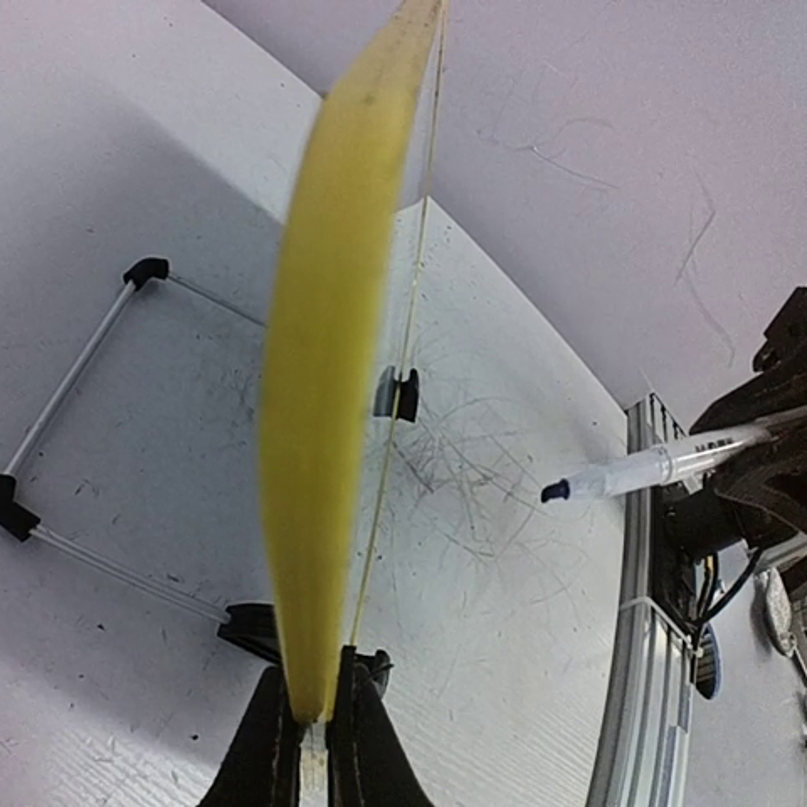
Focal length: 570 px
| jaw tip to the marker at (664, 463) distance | 9.7cm |
